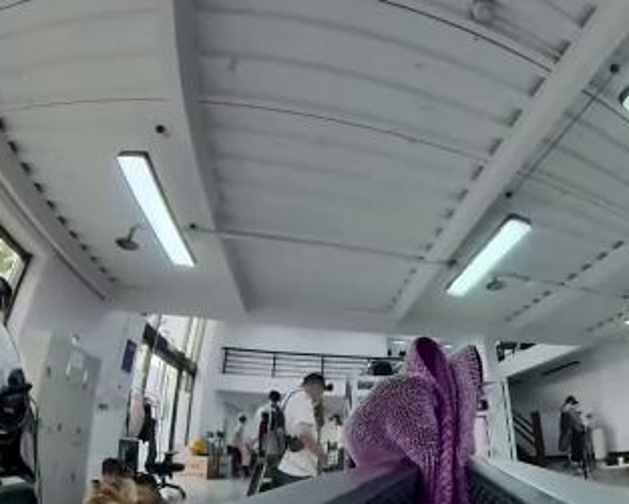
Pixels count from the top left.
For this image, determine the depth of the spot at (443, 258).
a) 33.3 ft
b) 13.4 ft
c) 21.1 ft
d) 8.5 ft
d
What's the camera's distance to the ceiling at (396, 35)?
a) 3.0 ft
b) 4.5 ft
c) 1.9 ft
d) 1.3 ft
b
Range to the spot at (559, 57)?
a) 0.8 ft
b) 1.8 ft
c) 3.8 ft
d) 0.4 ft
c
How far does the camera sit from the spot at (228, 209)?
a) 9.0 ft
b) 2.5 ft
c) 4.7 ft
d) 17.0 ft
a
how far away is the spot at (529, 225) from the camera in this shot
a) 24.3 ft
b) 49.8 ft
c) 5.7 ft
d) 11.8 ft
c
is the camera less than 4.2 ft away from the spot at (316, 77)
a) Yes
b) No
b
